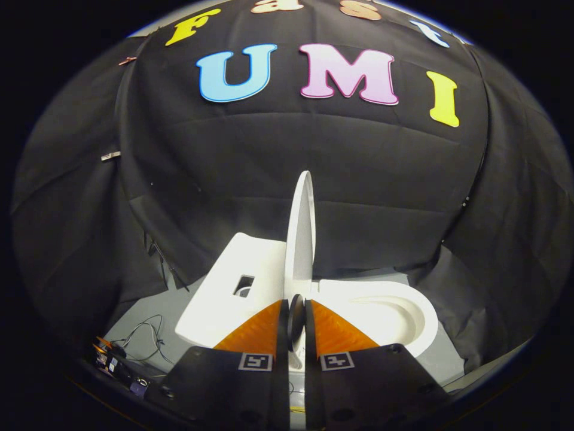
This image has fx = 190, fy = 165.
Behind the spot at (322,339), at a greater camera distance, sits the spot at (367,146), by 59 centimetres.
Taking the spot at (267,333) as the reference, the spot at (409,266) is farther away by 97 centimetres.
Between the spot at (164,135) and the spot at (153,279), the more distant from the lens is the spot at (153,279).
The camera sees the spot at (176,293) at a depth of 145 centimetres.
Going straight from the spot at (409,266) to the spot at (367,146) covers 96 centimetres.
